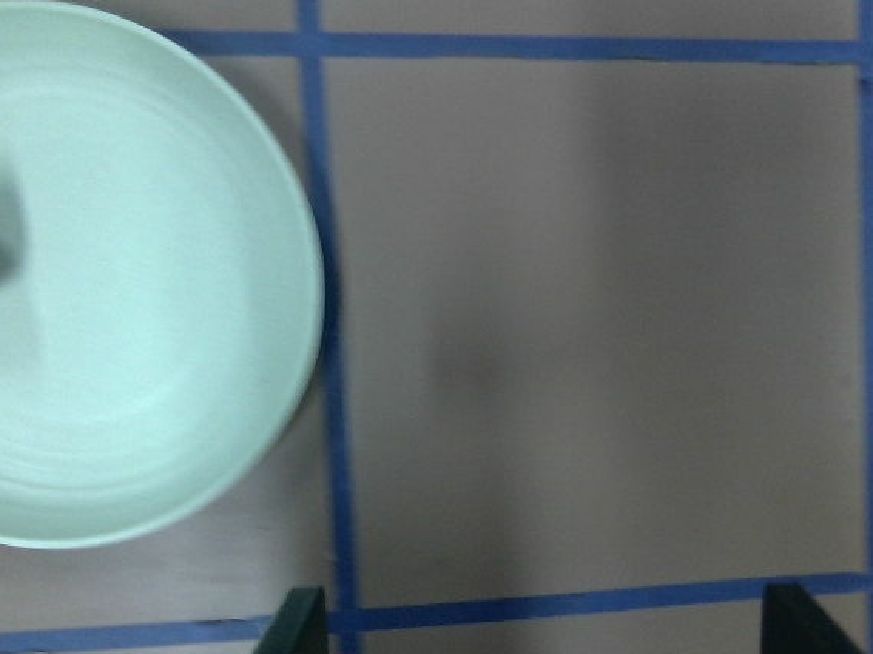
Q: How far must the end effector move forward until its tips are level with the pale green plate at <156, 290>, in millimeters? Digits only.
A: 139
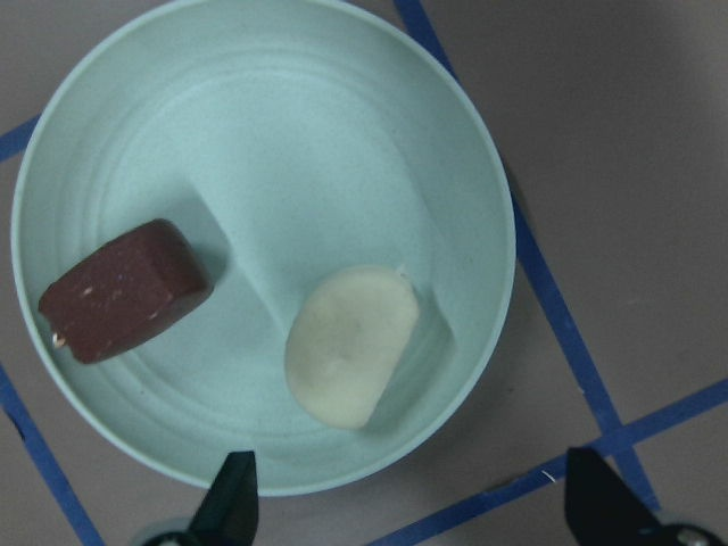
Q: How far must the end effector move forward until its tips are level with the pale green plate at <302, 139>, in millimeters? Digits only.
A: 59
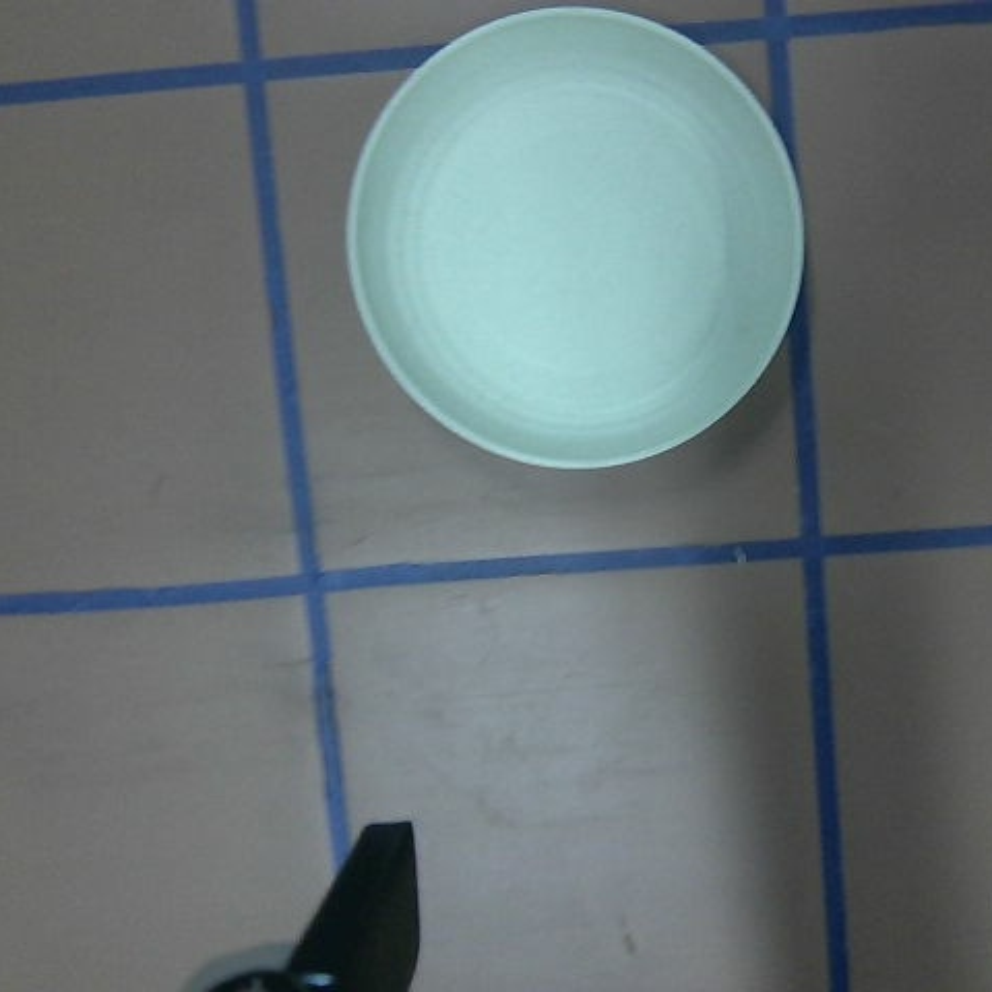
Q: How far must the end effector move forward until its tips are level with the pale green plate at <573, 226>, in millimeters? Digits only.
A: 304
